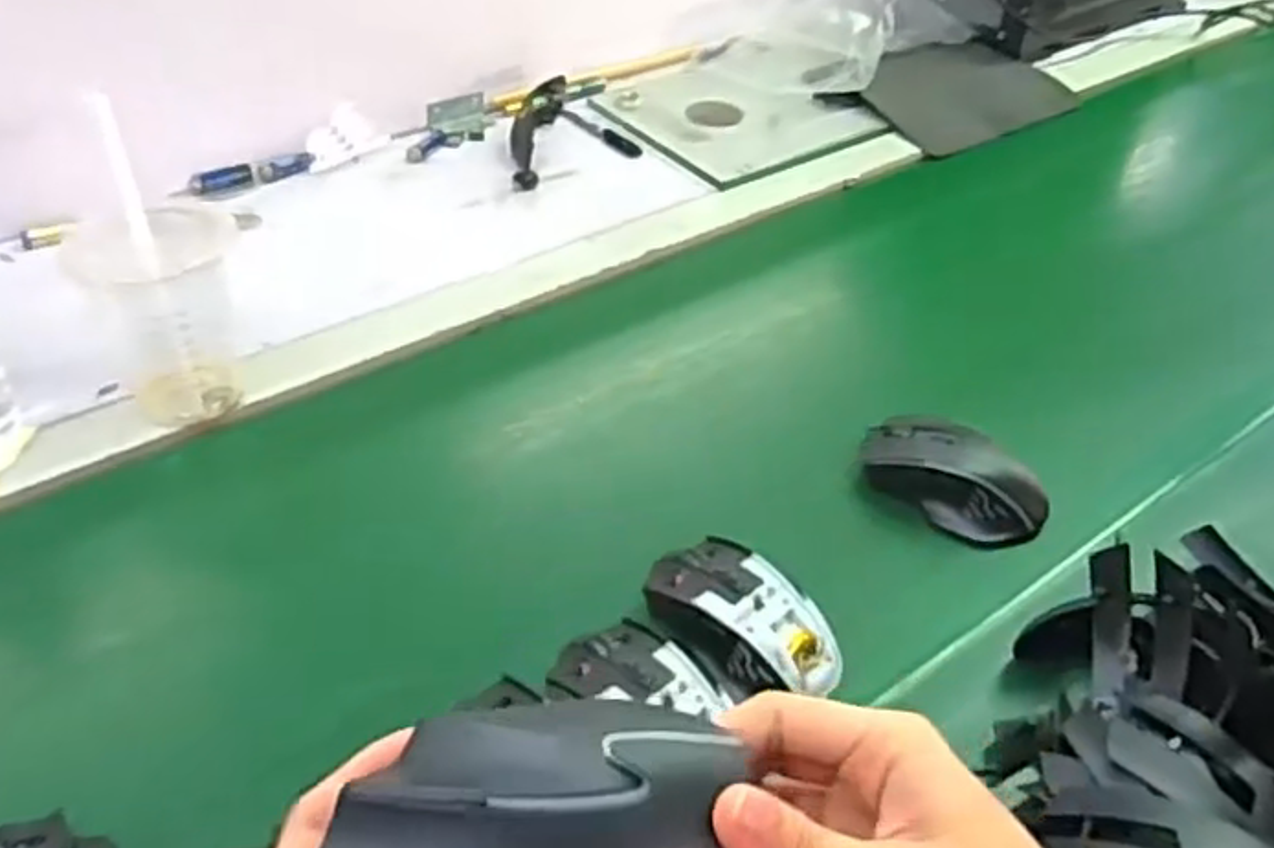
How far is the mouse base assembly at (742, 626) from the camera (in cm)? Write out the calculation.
Edge pixels: (660, 557), (836, 689)
Physical size ≈ 11.9 cm
Apparent size = sqrt((836 - 660)^2 + (689 - 557)^2) = 220 px
Focal length ≈ 1130 px
Distance = focal length * physical size / apparent size = 1130 * 11.9 / 220 = 61.1 cm
